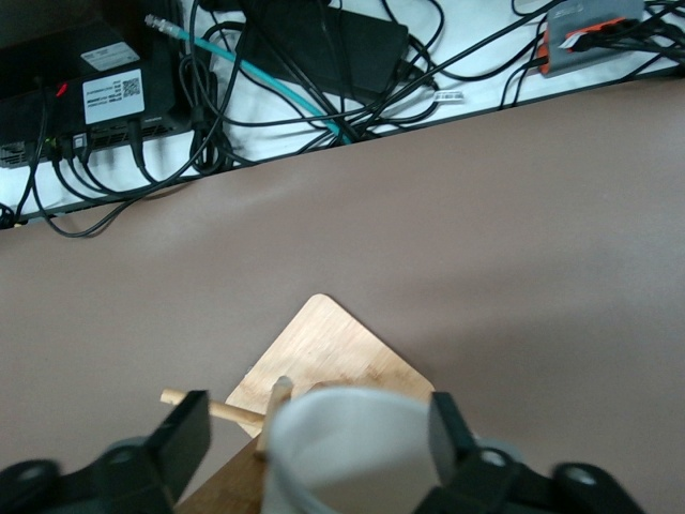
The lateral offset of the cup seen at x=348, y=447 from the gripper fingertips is 1.1 centimetres right.
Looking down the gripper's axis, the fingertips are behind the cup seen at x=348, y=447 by 1.0 centimetres.
